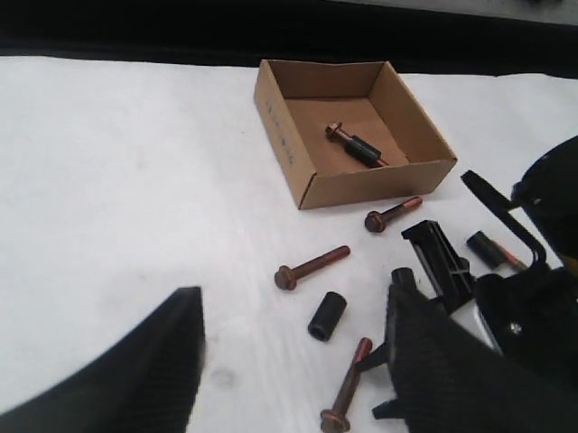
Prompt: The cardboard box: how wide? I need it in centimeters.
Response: 16.0

